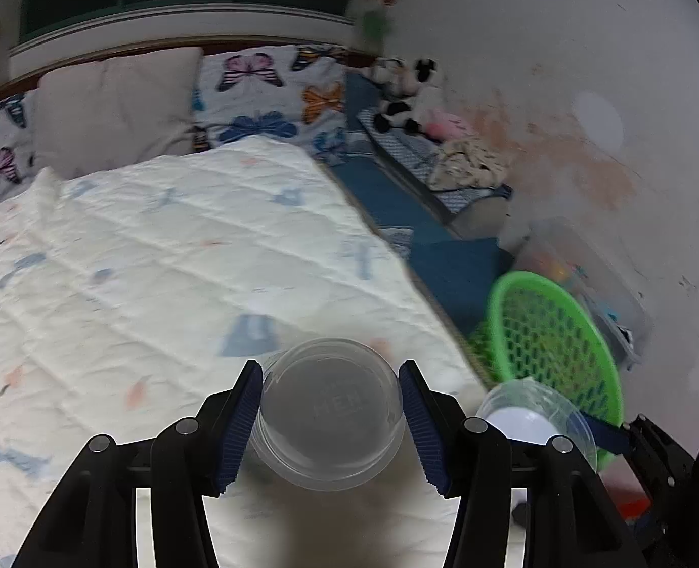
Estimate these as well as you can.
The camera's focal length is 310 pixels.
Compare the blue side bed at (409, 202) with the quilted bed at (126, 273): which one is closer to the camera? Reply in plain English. Depth-wise, of the blue side bed at (409, 202) and the quilted bed at (126, 273), the nearer is the quilted bed.
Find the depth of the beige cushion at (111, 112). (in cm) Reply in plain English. In this image, the depth of the beige cushion at (111, 112) is roughly 62 cm.
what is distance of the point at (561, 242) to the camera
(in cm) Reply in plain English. The range from the camera to the point at (561, 242) is 82 cm.
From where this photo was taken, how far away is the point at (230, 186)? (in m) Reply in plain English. The point at (230, 186) sits 0.35 m from the camera.
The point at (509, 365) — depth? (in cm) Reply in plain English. The z-distance from the camera to the point at (509, 365) is 25 cm.
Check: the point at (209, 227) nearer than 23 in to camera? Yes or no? yes
